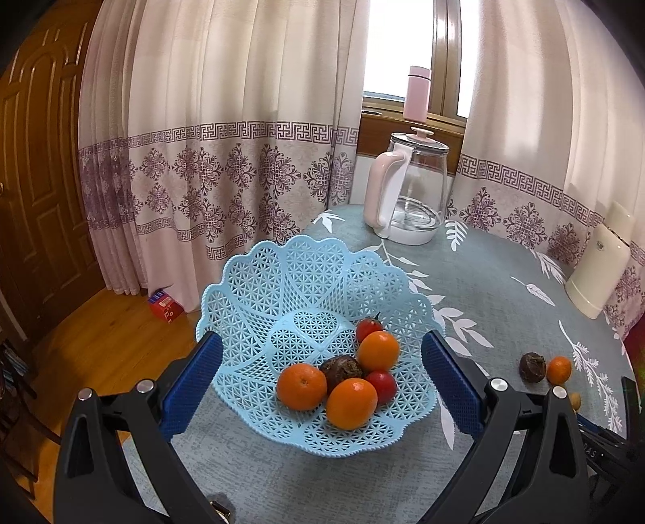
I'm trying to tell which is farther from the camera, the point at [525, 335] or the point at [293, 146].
The point at [293, 146].
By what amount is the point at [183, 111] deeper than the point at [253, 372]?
0.458 m.
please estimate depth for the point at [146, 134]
0.734 m.
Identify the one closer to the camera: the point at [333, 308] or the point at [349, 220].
The point at [333, 308].
